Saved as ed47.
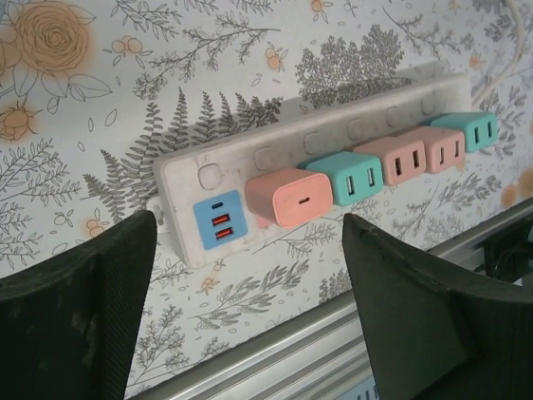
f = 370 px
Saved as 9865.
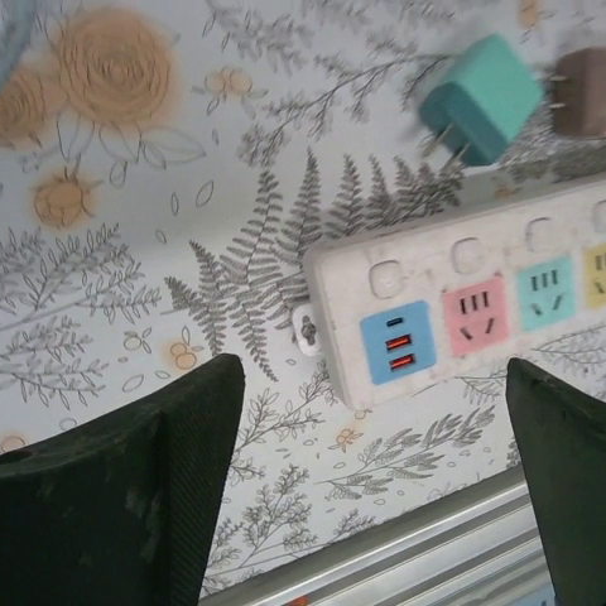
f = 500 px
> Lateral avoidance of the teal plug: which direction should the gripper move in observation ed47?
left
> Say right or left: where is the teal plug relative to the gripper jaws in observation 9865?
right
